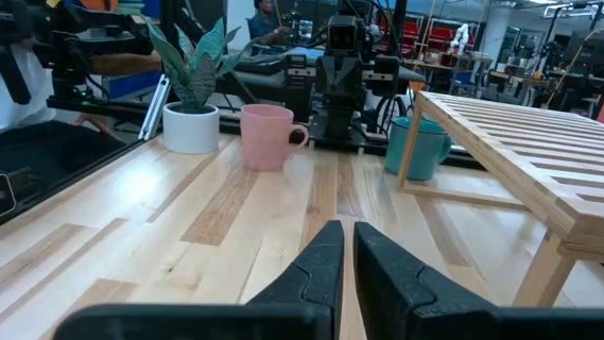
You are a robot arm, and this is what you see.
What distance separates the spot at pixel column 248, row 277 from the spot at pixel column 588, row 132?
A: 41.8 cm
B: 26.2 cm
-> A
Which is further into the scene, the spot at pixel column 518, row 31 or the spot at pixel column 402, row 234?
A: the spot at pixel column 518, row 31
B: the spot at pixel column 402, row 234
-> A
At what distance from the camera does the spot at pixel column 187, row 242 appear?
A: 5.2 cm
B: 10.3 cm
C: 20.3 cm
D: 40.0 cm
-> D
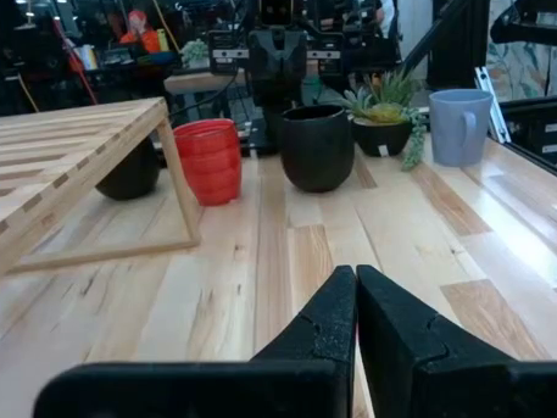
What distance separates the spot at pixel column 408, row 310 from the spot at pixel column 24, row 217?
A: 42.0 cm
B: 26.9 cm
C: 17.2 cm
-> C
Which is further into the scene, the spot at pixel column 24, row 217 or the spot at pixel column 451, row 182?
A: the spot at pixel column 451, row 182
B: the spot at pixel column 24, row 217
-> A
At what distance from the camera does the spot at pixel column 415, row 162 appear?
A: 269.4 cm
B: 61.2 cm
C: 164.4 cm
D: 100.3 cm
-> B
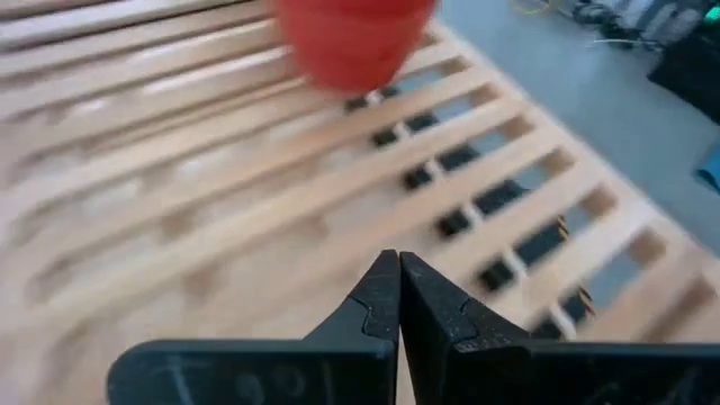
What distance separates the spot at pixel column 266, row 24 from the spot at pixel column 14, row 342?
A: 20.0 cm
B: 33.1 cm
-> A
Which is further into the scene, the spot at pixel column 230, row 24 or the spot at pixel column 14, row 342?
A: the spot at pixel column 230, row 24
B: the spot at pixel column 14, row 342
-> A
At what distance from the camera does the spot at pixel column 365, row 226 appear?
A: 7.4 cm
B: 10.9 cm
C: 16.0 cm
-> C
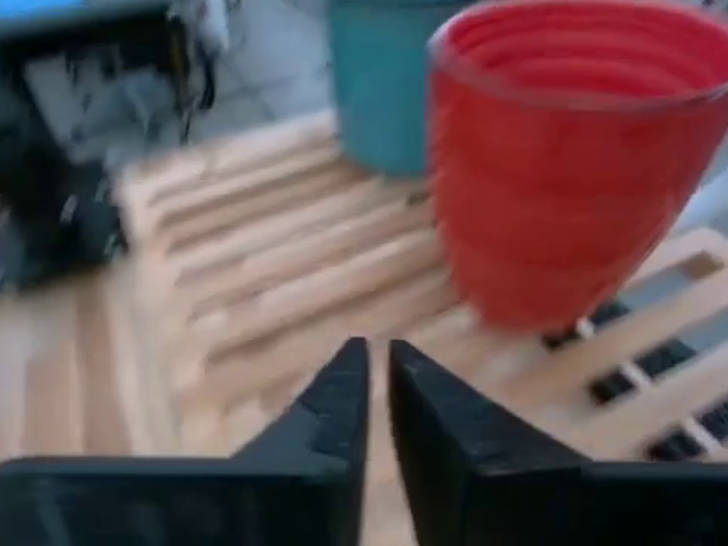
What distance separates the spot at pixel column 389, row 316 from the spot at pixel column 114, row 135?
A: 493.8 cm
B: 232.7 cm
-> B
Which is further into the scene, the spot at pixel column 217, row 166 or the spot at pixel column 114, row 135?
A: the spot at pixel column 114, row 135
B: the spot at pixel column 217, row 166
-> A
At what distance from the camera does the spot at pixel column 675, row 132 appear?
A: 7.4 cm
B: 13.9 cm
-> B
